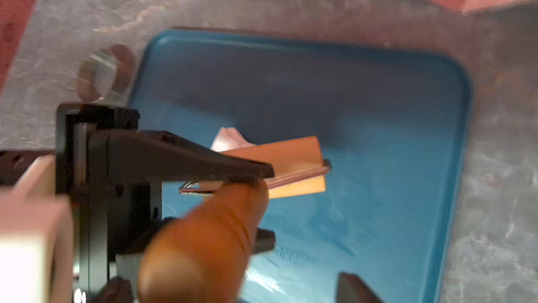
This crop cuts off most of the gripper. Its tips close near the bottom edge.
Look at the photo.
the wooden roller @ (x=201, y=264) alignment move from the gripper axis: Left 0.8 cm, up 1.8 cm
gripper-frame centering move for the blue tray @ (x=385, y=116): Right 14.4 cm, down 3.2 cm
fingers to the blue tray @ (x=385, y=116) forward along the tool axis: 19.4 cm
